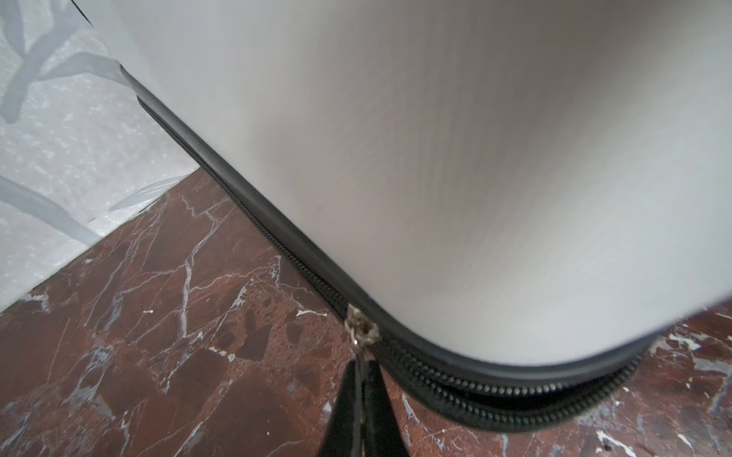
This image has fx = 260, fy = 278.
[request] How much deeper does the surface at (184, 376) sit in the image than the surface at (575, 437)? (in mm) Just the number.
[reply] 66
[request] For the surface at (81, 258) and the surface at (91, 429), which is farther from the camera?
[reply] surface at (81, 258)
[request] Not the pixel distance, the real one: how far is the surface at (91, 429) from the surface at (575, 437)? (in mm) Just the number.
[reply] 335
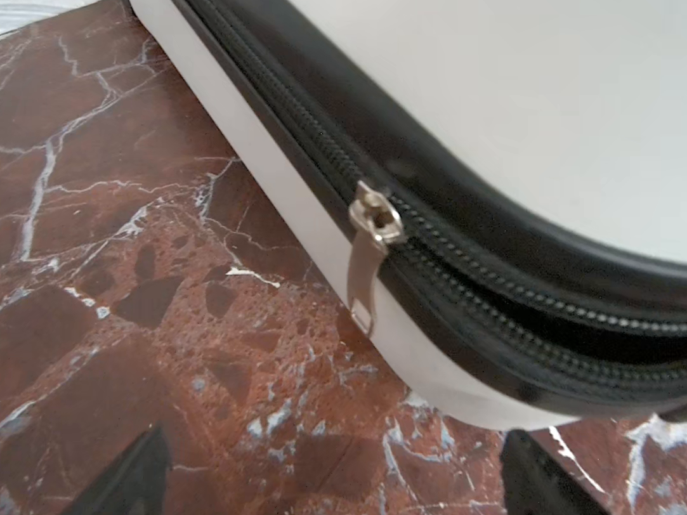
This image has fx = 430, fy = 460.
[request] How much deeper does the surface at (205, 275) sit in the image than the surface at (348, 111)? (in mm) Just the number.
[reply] 123
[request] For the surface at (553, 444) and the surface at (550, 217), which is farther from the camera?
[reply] surface at (553, 444)
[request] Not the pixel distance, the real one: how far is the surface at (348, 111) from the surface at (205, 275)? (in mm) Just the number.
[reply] 145
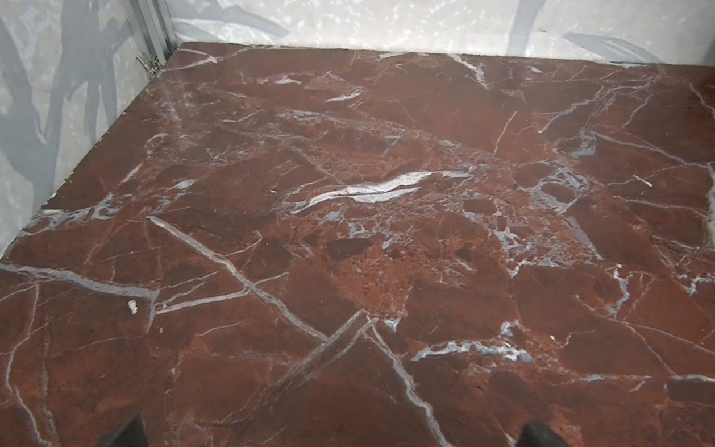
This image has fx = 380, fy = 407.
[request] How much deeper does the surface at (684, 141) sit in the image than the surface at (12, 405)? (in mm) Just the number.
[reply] 133
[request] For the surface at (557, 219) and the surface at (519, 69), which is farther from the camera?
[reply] surface at (519, 69)
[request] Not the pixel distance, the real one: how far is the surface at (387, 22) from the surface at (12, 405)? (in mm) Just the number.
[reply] 414
